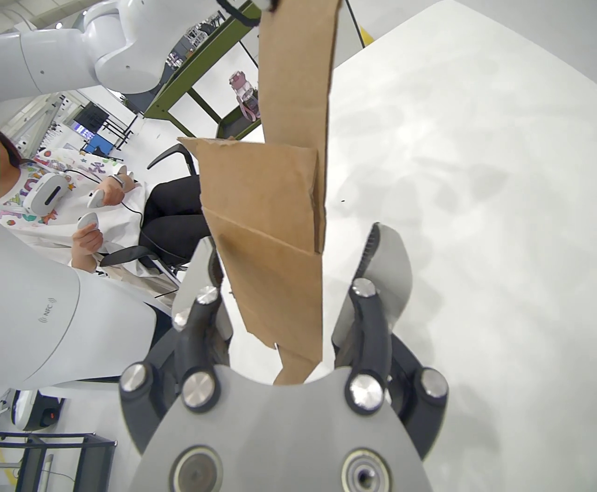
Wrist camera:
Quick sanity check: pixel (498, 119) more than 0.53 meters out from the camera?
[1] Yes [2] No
[2]
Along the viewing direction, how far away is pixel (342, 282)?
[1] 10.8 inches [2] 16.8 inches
[1]
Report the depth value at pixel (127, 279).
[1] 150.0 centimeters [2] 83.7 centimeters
[2]
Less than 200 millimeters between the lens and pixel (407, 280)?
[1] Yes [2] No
[1]
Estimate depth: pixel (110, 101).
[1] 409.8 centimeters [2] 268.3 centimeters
[1]
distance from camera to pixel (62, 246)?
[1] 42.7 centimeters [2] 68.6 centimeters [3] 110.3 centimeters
[2]
